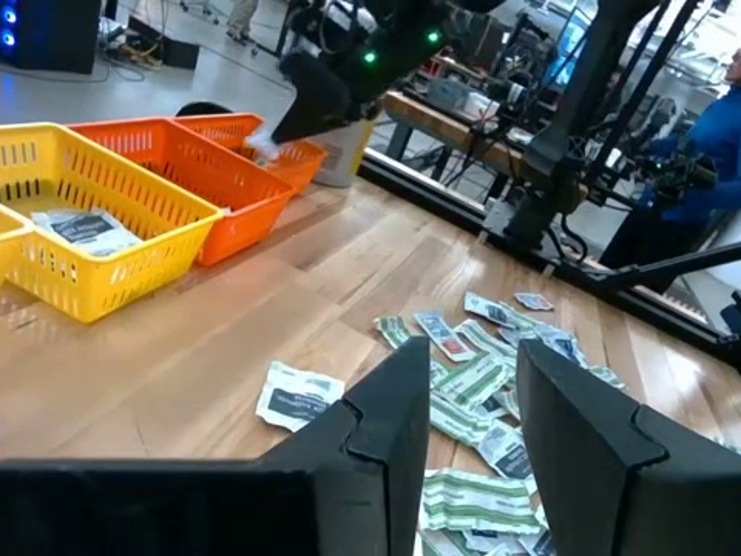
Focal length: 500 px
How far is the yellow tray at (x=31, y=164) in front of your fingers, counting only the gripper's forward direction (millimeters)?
about 270 millimeters
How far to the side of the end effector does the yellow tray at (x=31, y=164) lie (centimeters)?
left 30.2 centimeters
